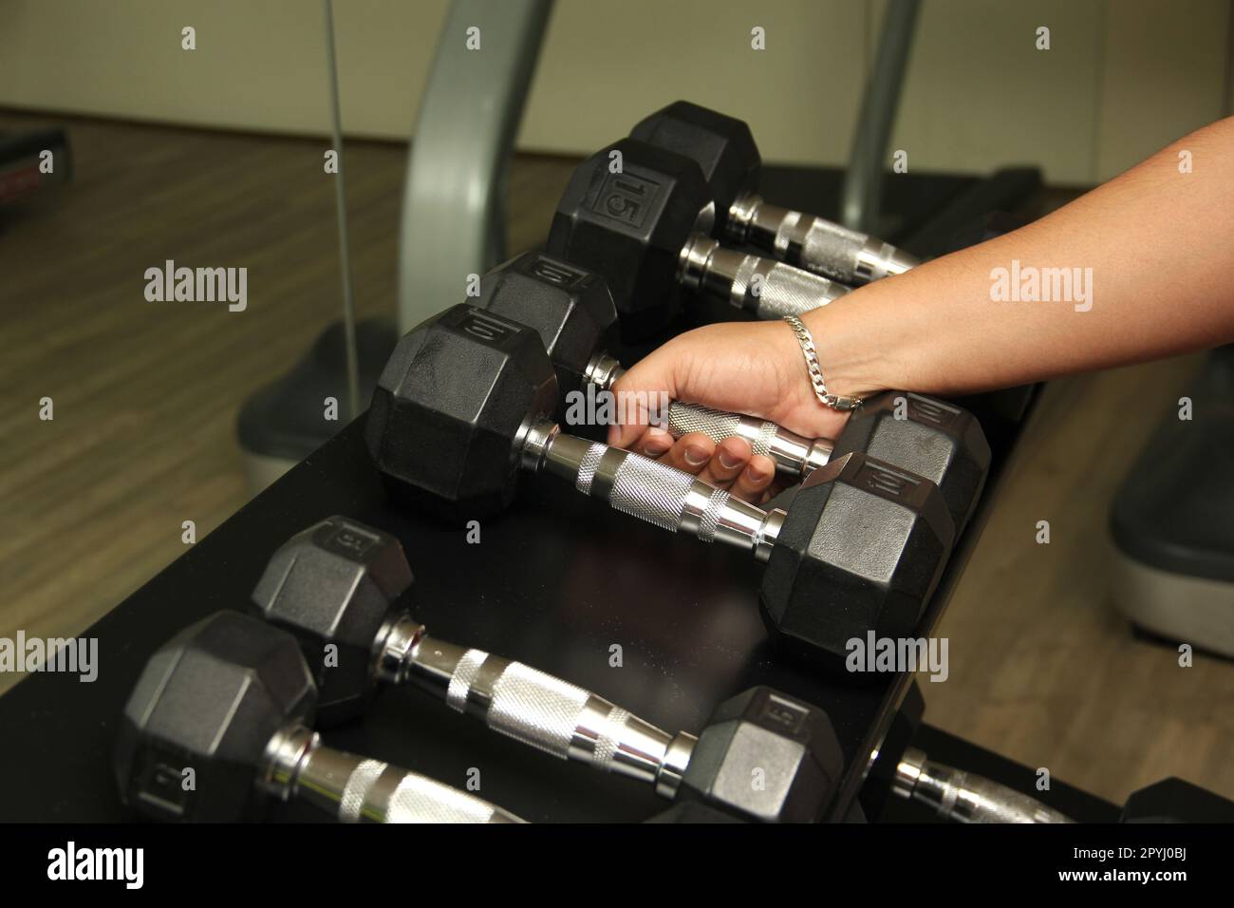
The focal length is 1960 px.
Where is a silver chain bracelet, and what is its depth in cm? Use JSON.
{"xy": [817, 369], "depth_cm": 87.8}
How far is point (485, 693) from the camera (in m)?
0.701
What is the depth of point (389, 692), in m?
0.739
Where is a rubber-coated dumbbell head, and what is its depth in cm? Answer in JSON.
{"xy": [459, 410], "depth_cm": 78.0}
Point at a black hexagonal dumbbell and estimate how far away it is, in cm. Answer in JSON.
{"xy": [525, 699], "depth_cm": 69.6}
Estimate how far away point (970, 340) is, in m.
0.847
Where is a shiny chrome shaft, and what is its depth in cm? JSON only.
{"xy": [535, 707], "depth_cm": 69.4}
